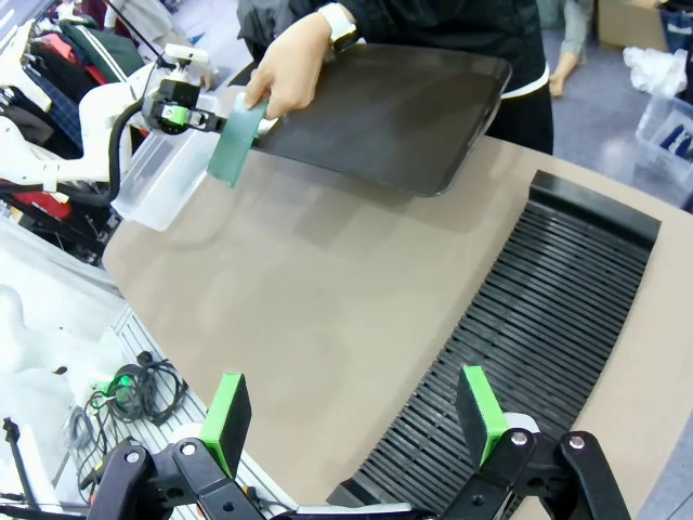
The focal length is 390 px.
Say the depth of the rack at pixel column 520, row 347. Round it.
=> 16 in from the camera.
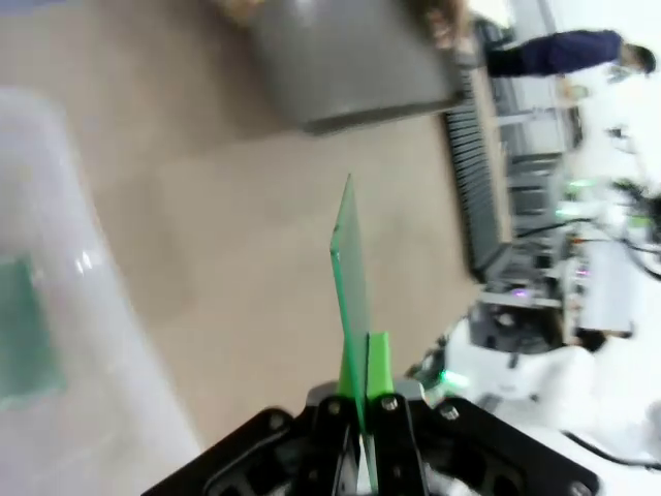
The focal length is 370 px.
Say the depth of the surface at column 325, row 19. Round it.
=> 14 in from the camera.
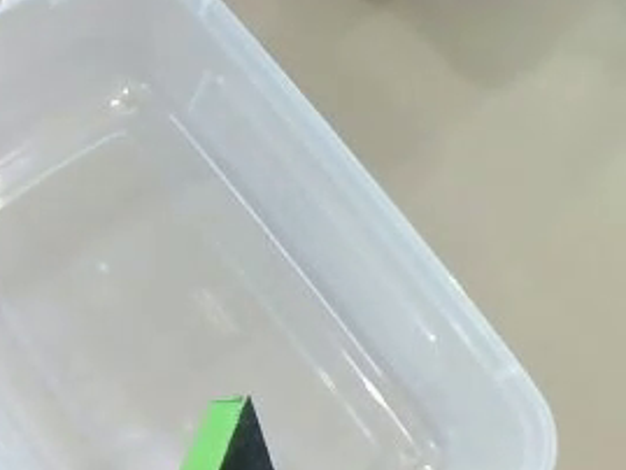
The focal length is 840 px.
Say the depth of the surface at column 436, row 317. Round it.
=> 15 in from the camera.
